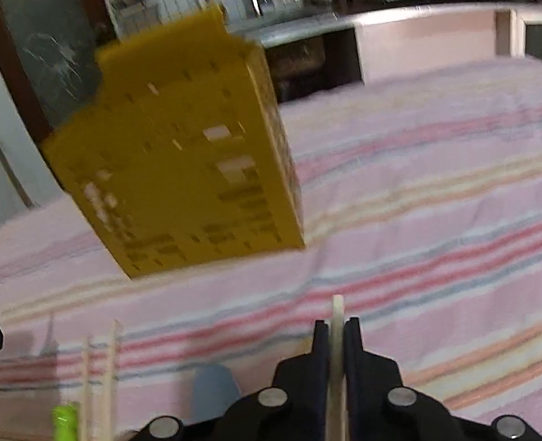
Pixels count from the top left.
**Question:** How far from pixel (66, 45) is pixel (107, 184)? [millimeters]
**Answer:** ~1528 millimeters

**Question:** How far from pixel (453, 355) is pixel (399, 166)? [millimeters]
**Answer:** ~168 millimeters

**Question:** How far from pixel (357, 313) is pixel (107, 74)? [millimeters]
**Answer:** ~253 millimeters

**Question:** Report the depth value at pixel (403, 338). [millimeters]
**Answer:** ~171 millimeters

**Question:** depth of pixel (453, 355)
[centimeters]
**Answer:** ~15.4 centimeters

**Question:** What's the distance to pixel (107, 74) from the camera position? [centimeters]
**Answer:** ~24.4 centimeters

